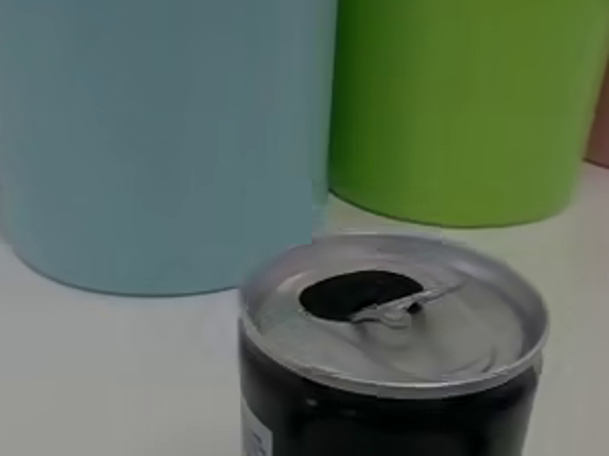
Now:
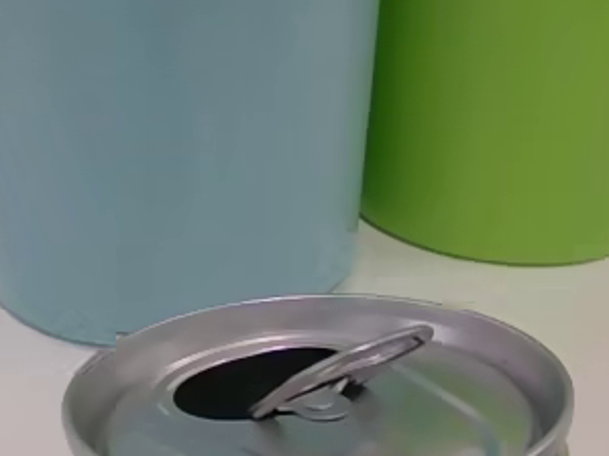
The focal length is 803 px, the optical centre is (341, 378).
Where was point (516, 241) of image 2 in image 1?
[461, 207]
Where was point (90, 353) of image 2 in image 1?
[104, 299]
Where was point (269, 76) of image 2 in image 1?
[250, 66]
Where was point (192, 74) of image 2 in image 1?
[189, 64]
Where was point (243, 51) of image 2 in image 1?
[229, 46]
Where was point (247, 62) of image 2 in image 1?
[232, 54]
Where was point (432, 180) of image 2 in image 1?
[389, 155]
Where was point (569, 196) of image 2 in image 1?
[504, 167]
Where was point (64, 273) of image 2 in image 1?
[82, 232]
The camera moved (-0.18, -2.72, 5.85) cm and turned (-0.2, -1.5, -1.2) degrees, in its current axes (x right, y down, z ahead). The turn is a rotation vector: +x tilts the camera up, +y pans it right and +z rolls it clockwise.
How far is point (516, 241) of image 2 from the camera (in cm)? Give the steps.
Match in image 1: (461, 207)
Lens distortion: small
With the camera's turn undone = (461, 207) rotated by (0.2, 1.5, 1.2) degrees = (486, 206)
Disparity in y = 206 - 241 = -35 px
Pixels from centre = 206 - 378 = -172 px
Depth = (focal length * move down - pixels from centre * move ahead) / disparity = (803 * (-2.72) - (-172) * 5.85) / (-35) = (-2184.16 - (-1006.2)) / (-35) = -1177.96 / (-35) = 33.7 cm
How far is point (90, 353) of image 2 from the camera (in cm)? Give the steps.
Match in image 1: (104, 299)
Lens distortion: small
With the camera's turn undone = (104, 299) rotated by (0.2, 1.5, 1.2) degrees = (128, 292)
Disparity in y = 292 - 353 = -61 px
Pixels from centre = 292 - 378 = -86 px
Depth = (focal length * move down - pixels from centre * move ahead) / disparity = (803 * (-2.72) - (-86) * 5.85) / (-61) = (-2184.16 - (-503.1)) / (-61) = -1681.06 / (-61) = 27.6 cm
